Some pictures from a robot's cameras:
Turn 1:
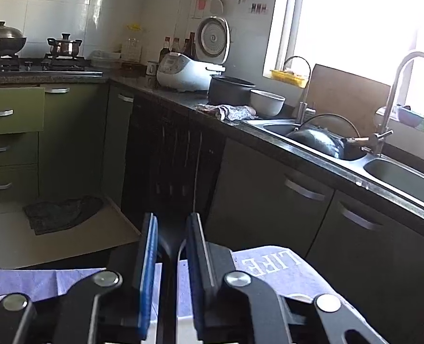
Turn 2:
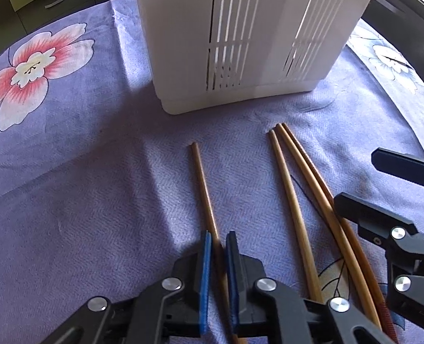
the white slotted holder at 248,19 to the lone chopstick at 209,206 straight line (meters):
0.11
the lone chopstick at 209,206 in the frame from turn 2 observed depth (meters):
0.14
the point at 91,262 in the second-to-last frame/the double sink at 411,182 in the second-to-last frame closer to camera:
double sink at 411,182 in the second-to-last frame
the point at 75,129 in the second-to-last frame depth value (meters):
1.46
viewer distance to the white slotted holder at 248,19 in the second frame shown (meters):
0.10
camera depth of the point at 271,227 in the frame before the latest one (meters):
0.87
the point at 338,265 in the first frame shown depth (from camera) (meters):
0.71
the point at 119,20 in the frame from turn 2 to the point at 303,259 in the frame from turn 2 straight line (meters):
0.30
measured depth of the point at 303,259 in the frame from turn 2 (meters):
0.12
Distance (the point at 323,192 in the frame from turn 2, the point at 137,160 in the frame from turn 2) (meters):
0.12
